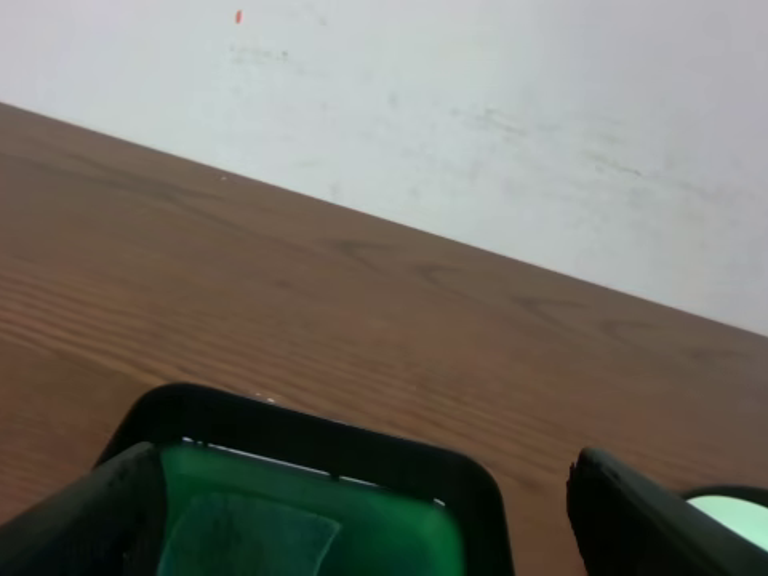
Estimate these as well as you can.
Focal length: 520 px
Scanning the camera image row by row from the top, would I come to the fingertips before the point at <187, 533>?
yes
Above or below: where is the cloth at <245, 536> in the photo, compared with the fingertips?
below
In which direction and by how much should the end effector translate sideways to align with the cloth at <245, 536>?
5.1 centimetres to the left
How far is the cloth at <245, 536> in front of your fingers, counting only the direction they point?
7.9 centimetres
